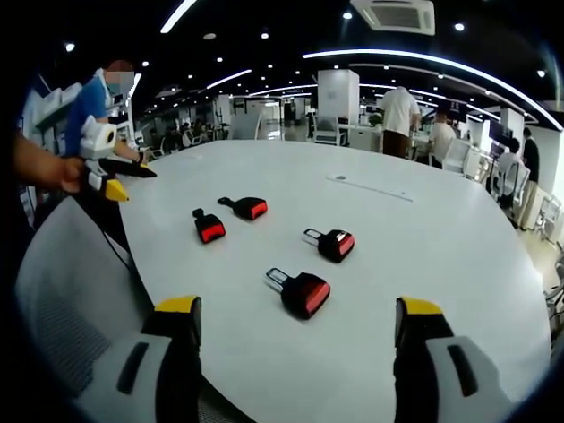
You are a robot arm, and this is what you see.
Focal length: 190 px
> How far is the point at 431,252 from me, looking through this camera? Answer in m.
The depth is 0.267 m.
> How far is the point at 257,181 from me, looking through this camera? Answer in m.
Depth: 0.613 m.
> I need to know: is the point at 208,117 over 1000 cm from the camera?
No
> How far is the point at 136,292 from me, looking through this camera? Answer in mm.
It's 237 mm away.
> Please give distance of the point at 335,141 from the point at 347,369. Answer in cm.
Around 313.3 cm.
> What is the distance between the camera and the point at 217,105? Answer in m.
About 5.991 m.
